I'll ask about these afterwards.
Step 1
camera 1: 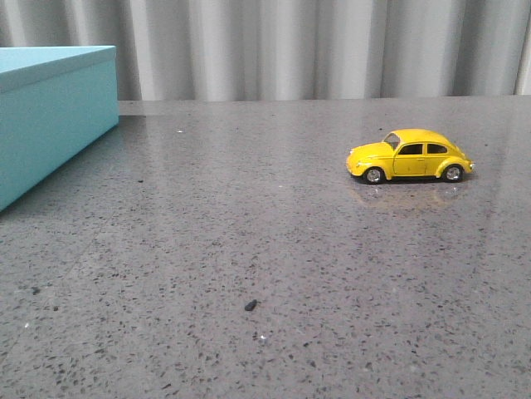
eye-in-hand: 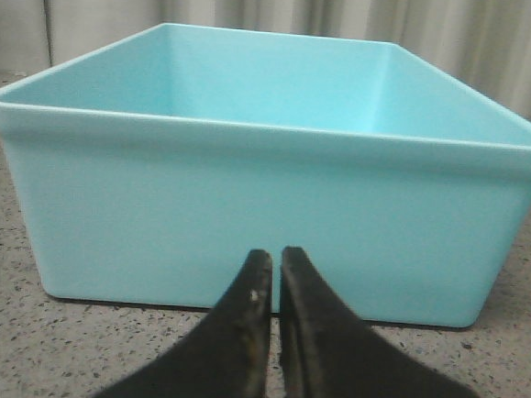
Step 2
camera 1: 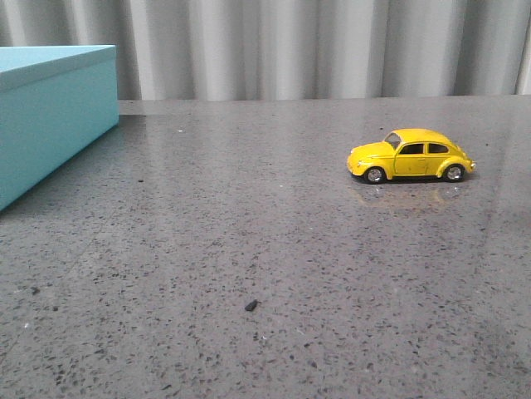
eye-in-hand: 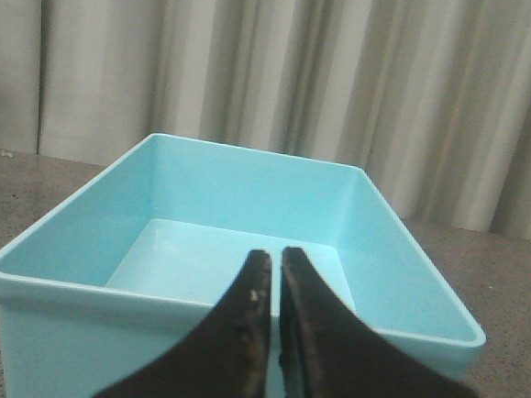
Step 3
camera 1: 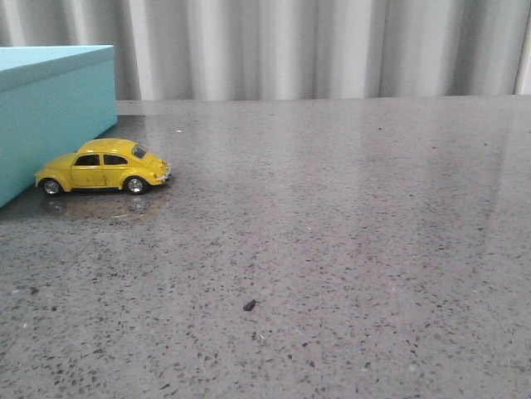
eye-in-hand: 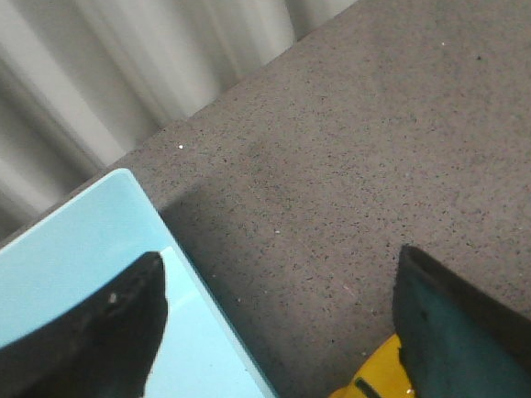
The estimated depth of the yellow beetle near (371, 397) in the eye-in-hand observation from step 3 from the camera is 26.9 cm.
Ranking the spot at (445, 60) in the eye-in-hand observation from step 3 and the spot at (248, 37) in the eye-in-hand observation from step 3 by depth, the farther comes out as the spot at (248, 37) in the eye-in-hand observation from step 3.
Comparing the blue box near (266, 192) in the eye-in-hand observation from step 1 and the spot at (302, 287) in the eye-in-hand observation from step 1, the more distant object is the blue box near (266, 192) in the eye-in-hand observation from step 1.
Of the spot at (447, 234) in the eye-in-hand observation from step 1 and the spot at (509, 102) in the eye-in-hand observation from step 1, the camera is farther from the spot at (509, 102) in the eye-in-hand observation from step 1.
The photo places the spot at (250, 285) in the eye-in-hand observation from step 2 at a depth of 9.0 cm.
